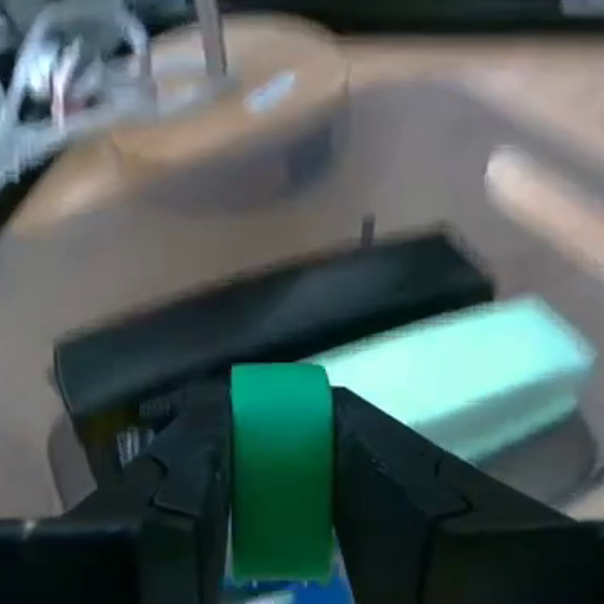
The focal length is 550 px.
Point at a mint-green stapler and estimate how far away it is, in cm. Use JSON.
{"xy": [470, 378], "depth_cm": 14.7}
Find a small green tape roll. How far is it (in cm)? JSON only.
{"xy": [279, 470], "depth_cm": 8.9}
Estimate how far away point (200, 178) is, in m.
0.263
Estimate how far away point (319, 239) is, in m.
0.252
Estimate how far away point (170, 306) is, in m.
0.168
